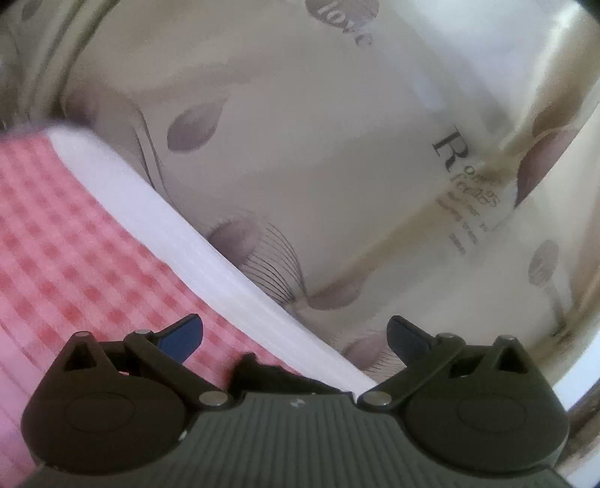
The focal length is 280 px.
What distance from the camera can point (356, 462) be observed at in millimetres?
41

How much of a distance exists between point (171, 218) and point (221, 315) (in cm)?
13.6

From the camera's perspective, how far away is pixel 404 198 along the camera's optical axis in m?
0.30

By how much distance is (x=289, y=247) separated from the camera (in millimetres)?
334

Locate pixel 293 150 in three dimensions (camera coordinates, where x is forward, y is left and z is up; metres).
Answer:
(0.286, 0.006, 0.107)

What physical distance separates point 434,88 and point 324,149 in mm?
148

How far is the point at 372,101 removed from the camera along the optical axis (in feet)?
0.85

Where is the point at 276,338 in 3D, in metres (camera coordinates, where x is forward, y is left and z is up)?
(0.313, 0.026, -0.101)

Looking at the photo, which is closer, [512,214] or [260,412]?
[260,412]

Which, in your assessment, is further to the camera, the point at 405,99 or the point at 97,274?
the point at 405,99

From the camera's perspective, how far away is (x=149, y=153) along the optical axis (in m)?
0.29

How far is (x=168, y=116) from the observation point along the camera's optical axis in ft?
0.88

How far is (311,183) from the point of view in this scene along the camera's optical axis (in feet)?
0.99

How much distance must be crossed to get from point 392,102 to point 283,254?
21.7 centimetres

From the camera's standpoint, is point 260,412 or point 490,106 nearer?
point 260,412

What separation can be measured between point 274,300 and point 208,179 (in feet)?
0.57

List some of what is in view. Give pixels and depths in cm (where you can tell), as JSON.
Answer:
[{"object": "beige curtain", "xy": [337, 150], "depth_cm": 28.3}, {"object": "small black garment", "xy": [262, 375]}, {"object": "pink checked bed sheet", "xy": [75, 262], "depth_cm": 17.1}]

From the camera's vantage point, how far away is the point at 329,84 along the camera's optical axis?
9.97 inches
